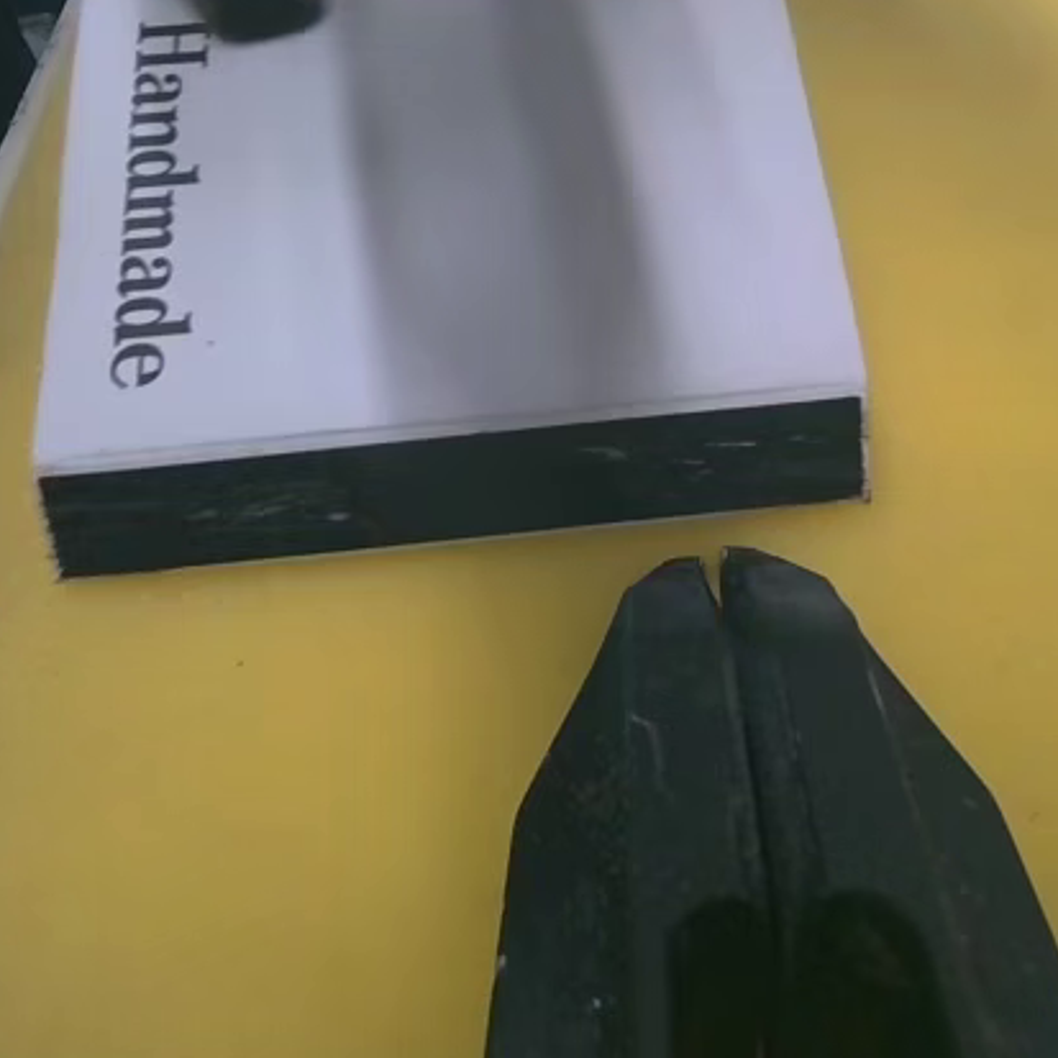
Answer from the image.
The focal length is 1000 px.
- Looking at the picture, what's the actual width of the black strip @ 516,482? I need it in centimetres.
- Just about 1.1 cm.
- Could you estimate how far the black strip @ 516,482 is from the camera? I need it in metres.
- Estimated at 0.101 m.
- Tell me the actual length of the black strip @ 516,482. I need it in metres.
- Estimated 0.083 m.
